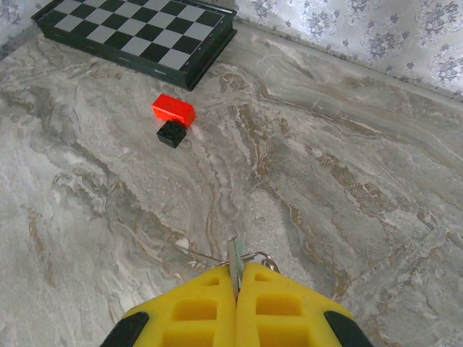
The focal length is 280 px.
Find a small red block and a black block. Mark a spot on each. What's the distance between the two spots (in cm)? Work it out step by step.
Small red block: at (173, 110), depth ≈ 43.0 cm
Black block: at (171, 133), depth ≈ 42.2 cm
Gap across the image ≈ 3.7 cm
Depth gap = 43.0 - 42.2 = 0.8 cm
Total distance = √(gap across the image² + depth gap²) = √(3.7² + 0.8²) = 3.8 cm
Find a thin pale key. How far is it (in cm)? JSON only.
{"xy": [235, 254], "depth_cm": 8.7}
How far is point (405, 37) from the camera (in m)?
0.451
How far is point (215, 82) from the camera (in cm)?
49.7
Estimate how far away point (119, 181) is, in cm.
41.1
